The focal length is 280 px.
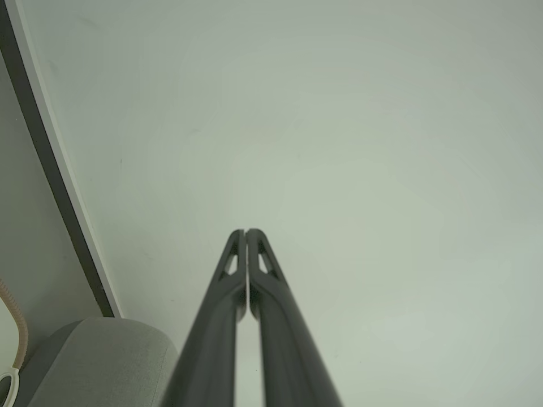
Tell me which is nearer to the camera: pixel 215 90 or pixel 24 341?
pixel 24 341

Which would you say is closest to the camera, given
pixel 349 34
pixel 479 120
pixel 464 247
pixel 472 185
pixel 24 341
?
pixel 24 341

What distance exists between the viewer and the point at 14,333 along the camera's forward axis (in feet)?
1.234

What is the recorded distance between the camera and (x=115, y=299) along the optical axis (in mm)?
852

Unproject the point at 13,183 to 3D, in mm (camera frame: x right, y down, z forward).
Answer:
(-555, -45, 526)

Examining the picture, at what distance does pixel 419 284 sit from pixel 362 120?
1.820 feet

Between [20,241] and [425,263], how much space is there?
1.048 metres

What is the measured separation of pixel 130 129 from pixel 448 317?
44.04 inches

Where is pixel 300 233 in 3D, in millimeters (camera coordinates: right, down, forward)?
(78, 83, 760)

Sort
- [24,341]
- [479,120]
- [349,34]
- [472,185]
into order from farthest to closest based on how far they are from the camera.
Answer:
[472,185] → [479,120] → [349,34] → [24,341]

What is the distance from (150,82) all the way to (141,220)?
34.9cm

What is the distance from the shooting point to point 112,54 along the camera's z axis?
515 millimetres

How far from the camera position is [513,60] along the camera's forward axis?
580mm

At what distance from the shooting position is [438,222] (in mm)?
764

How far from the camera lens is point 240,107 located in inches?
23.07

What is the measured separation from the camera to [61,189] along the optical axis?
64.1cm

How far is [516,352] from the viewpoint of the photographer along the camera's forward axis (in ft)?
3.550

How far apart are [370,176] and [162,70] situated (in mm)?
518

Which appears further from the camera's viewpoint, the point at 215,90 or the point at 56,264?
the point at 56,264

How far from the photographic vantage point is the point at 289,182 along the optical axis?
683 millimetres

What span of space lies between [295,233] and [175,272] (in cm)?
38.4

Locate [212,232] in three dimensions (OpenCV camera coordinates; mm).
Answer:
(-161, 78, 740)

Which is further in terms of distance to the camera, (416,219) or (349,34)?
(416,219)
